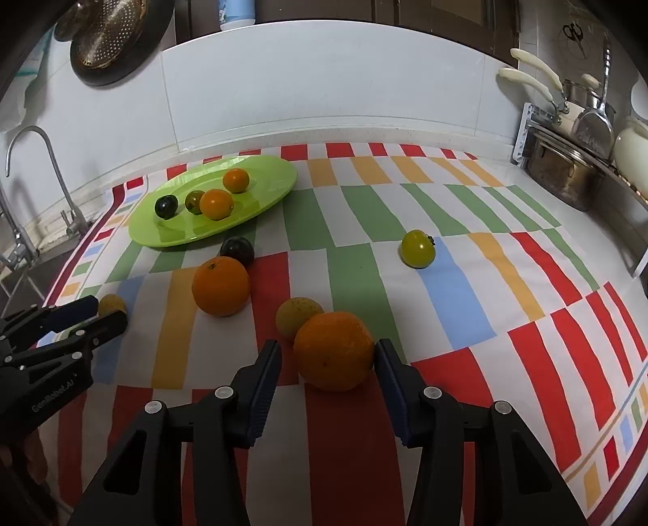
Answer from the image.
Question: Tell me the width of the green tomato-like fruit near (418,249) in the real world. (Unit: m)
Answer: My estimate is 0.028 m.

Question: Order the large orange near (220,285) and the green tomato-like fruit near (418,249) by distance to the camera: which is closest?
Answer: the large orange

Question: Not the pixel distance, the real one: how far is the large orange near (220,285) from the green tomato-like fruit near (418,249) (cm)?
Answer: Somewhere around 13.7 cm.

